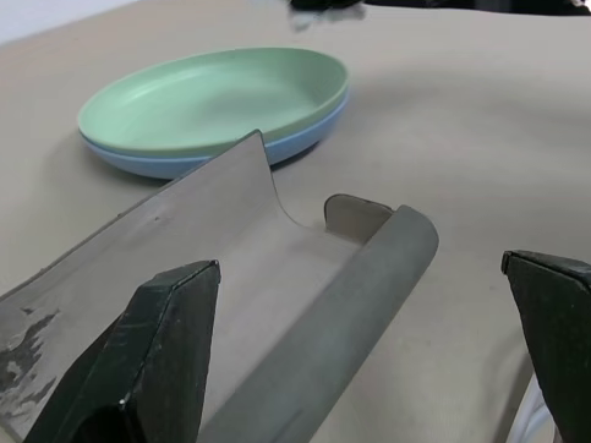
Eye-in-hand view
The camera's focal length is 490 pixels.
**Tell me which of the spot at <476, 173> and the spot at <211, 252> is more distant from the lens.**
The spot at <476, 173>

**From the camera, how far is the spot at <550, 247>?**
Roughly 22.1 cm

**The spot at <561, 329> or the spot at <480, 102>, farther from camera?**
The spot at <480, 102>

